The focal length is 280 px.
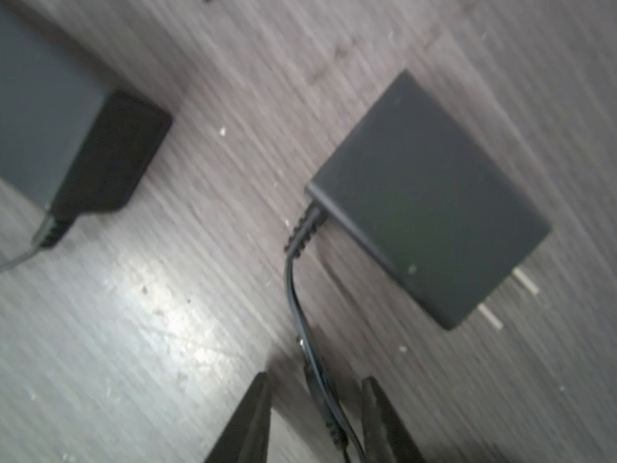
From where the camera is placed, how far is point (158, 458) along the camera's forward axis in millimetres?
106

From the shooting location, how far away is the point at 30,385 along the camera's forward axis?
0.106m

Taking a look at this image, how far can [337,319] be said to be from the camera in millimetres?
94

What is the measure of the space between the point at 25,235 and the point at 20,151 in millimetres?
46

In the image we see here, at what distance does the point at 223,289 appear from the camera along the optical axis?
96 mm

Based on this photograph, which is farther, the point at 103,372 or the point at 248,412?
the point at 103,372

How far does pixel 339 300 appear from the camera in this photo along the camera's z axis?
93mm

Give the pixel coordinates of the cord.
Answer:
(316, 390)

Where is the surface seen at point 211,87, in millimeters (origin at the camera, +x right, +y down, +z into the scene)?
(-30, -42, 88)

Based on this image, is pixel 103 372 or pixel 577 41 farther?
pixel 103 372

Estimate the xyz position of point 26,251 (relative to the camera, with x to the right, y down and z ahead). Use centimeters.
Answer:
(-9.7, 0.6, 10.0)

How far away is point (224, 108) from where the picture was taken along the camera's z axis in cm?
8.9

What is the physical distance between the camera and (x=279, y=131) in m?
0.088

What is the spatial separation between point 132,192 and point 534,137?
0.129m

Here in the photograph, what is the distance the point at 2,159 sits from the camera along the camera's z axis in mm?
69

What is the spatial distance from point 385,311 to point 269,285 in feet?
0.130

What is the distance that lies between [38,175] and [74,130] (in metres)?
0.014
